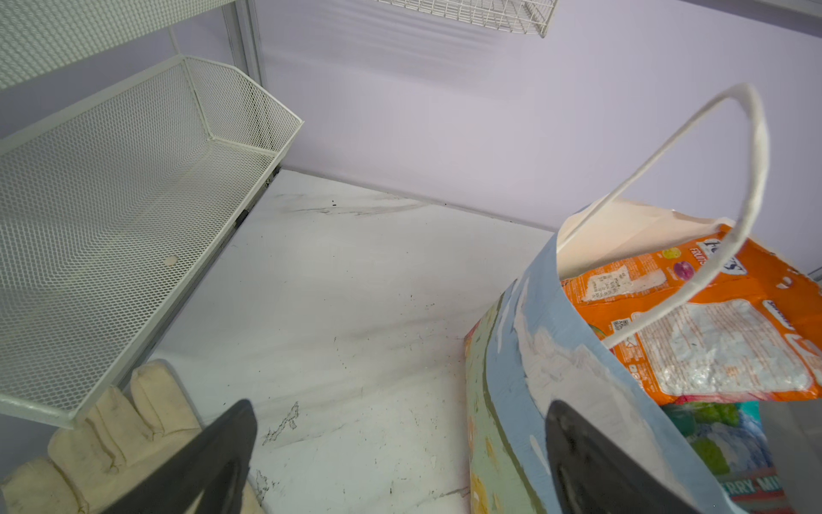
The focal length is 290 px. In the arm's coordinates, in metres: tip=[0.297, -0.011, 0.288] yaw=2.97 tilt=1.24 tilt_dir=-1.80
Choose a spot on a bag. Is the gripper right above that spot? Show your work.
Bag: pixel (537, 357)
Where the gripper would land: (361, 505)
Offset right in the picture ≈ 0.087 m
Offset up in the picture ≈ 0.045 m
Picture right, in the arm's axes = (cos(yaw), sin(yaw)) = (cos(2.97), sin(2.97)) = (-0.985, 0.171)
Picture up, in the arm's axes = (-sin(yaw), cos(yaw)) = (-0.171, -0.985)
Move = offset right × picture right + offset up × picture up = 0.087 × (-0.985, 0.171) + 0.045 × (-0.171, -0.985) = (-0.093, -0.029) m
New position = tip + move = (0.297, -0.011) + (-0.093, -0.029) = (0.204, -0.040) m
Length of the move = √((-0.093)² + (-0.029)²) = 0.097 m
Lined up (within 0.02 m)? 0.097 ≥ 0.02, so no
